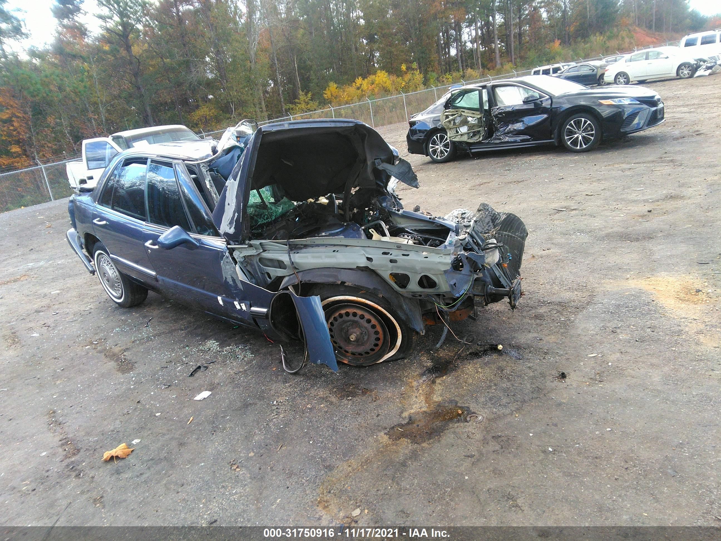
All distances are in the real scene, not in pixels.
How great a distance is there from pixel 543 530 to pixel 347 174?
11.1 feet

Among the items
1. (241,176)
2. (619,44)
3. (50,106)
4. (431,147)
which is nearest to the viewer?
(241,176)

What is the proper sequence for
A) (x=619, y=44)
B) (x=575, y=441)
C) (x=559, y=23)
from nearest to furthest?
(x=575, y=441) → (x=619, y=44) → (x=559, y=23)

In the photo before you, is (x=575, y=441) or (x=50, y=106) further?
(x=50, y=106)

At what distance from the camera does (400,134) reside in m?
19.8

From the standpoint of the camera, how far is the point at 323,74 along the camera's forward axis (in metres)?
44.0

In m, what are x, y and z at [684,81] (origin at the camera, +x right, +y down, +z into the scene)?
(13.10, -7.61, 19.25)

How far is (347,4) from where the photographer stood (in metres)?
44.6

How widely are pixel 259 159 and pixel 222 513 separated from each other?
105 inches

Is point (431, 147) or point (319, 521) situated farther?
point (431, 147)

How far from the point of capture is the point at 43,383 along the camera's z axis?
4.61 metres

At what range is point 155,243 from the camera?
4.75 m

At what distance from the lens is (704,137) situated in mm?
9797

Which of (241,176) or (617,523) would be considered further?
(241,176)

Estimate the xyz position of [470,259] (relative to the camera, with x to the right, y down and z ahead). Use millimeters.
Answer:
(850, -87, 3680)

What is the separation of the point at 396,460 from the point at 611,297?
2.86 m

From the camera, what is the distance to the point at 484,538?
93.2 inches

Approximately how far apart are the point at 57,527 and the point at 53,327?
3789 millimetres

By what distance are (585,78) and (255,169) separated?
72.4 ft

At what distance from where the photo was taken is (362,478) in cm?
289

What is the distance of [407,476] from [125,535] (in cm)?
165

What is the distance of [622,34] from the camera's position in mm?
45438

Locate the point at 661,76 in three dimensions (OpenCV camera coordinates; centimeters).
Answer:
(1312, -846, 2078)
